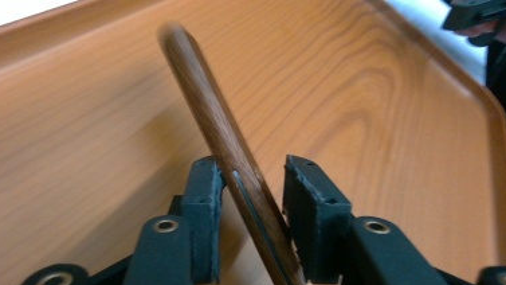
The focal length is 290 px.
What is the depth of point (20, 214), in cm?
9.1
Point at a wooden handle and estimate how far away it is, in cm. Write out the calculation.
Position in the image: (247, 186)
Endpoints: (218, 165), (249, 151)
Size in the image = √((249 - 218)² + (165 - 151)²) = 34 px
Physical size ≈ 1.0 cm
Distance from the camera = focal length × physical size / size in the image = 290 × 1.0 / 34 = 8.5 cm
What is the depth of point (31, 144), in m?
0.101
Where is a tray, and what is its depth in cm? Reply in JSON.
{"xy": [73, 144], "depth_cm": 10.7}
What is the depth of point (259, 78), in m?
0.169
